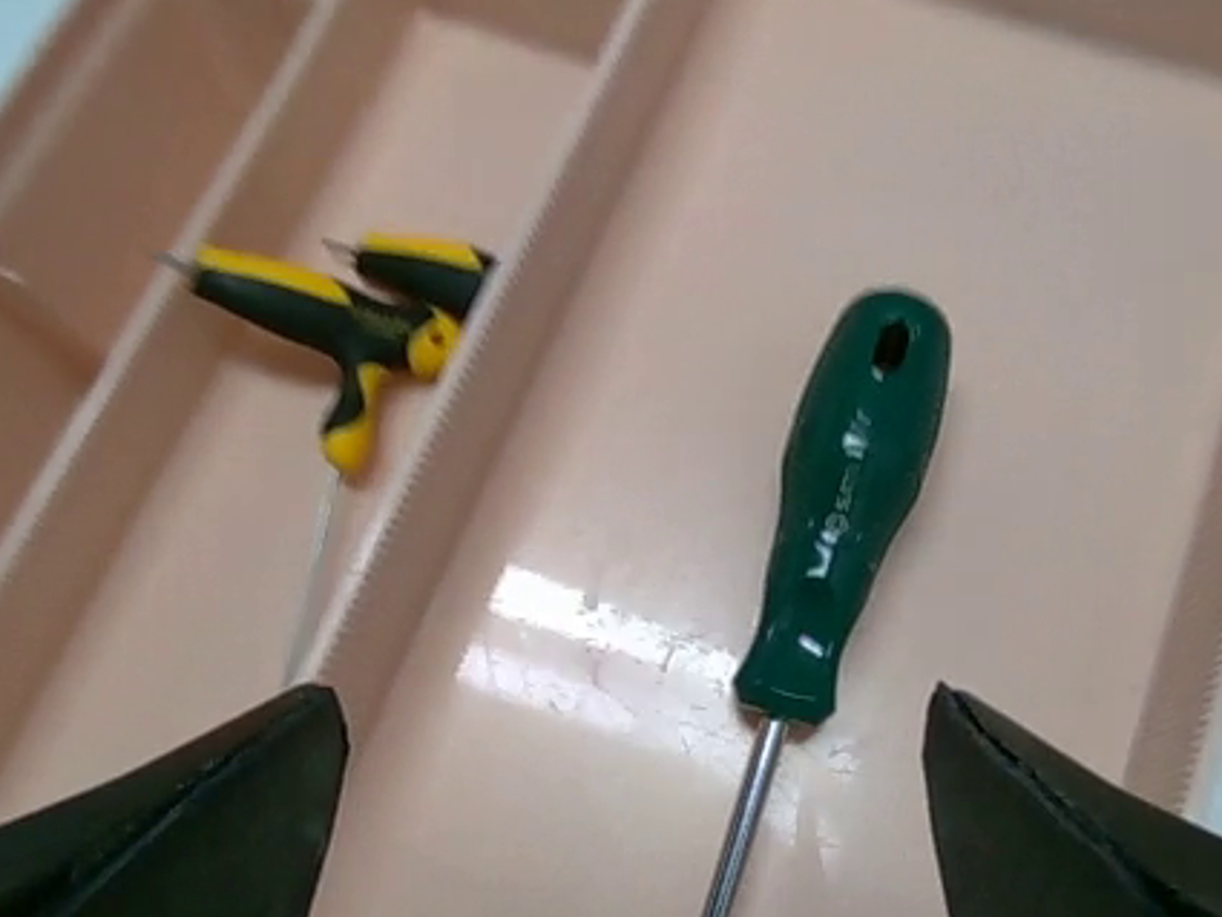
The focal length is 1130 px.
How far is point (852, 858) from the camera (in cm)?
23.7
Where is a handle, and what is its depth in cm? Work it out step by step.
Location: (866, 421)
Opposite edges: (769, 715), (909, 295)
Span in pixels = sqrt((909 - 769)^2 + (715 - 295)^2) = 443 px
Actual span ≈ 9.4 cm
Distance from the camera = focal length * actual span / span in pixels = 1130 * 9.4 / 443 = 24.0 cm
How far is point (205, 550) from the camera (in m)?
0.33
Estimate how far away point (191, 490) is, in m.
0.34
